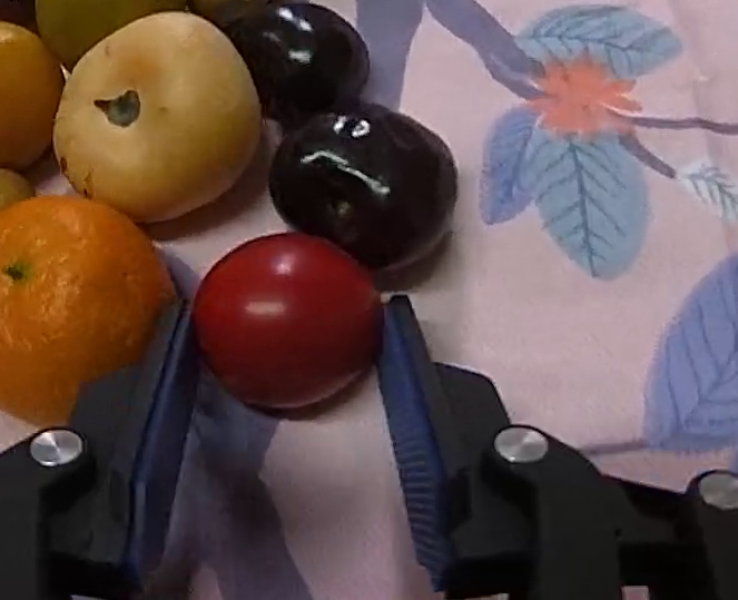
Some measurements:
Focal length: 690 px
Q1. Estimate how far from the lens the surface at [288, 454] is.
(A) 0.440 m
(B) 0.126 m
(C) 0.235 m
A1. B

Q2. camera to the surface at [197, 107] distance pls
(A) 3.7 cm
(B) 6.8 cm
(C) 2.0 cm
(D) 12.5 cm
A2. D

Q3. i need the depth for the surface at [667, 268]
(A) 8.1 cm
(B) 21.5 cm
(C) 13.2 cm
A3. C

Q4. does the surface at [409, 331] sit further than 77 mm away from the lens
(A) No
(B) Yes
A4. B

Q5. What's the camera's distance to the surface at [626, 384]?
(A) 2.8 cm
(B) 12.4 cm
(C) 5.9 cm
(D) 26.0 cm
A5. B

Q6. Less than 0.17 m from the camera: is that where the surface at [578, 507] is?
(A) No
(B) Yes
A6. B

